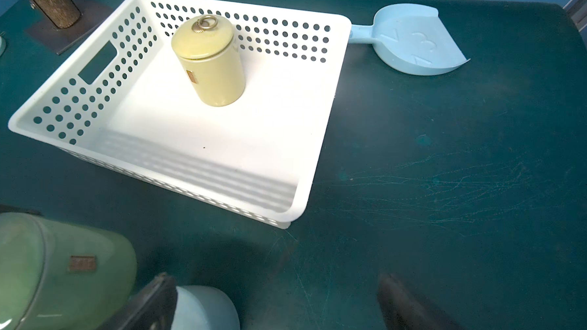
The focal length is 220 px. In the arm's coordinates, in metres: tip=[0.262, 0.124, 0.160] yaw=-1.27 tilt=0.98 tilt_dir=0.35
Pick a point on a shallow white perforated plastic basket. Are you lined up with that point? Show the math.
Shallow white perforated plastic basket: at (237, 155)
Going straight down, the gripper lands at: (284, 298)
Error right in the picture ≈ -0.063 m
Error up in the picture ≈ 0.162 m
Picture right, in the arm's axes = (cos(yaw), sin(yaw)) = (cos(-1.27), sin(-1.27)) = (0.296, -0.955)
Picture up, in the arm's axes = (-sin(yaw), cos(yaw)) = (0.955, 0.296)
Move = error right × picture right + error up × picture up = -0.063 × (0.296, -0.955) + 0.162 × (0.955, 0.296) = (0.136, 0.108) m
Goal = tip + move = (0.262, 0.124) + (0.136, 0.108) = (0.398, 0.232) m
Distance to move = √(0.136² + 0.108²) = 0.174 m
Lined up (within 0.02 m)? 0.174 ≥ 0.02, so no
